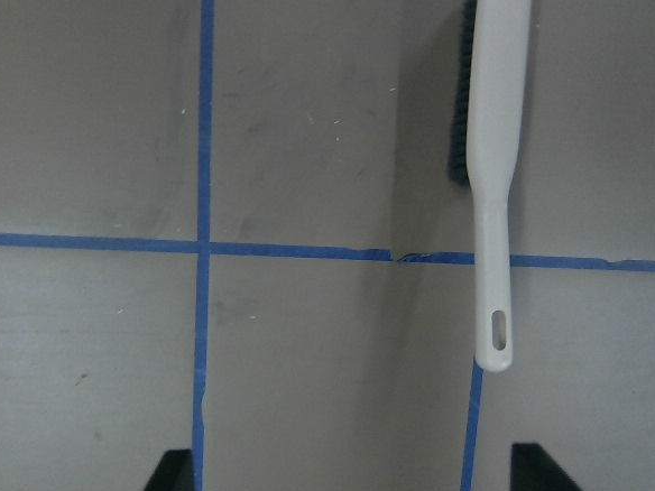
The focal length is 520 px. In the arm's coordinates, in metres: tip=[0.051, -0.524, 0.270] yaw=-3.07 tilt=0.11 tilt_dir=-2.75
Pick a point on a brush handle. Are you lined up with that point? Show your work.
Brush handle: pixel (492, 297)
Where the gripper would land: (294, 318)
Error right in the picture ≈ 0.133 m
Error up in the picture ≈ 0.023 m
Picture right, in the arm's axes = (cos(yaw), sin(yaw)) = (cos(-3.07), sin(-3.07)) = (-0.997, -0.072)
Picture up, in the arm's axes = (-sin(yaw), cos(yaw)) = (0.072, -0.997)
Move = error right × picture right + error up × picture up = 0.133 × (-0.997, -0.072) + 0.023 × (0.072, -0.997) = (-0.131, -0.033) m
Goal = tip + move = (0.051, -0.524) + (-0.131, -0.033) = (-0.080, -0.557) m
Length of the move = √((-0.131)² + (-0.033)²) = 0.135 m
Lined up (within 0.02 m)? 0.135 ≥ 0.02, so no
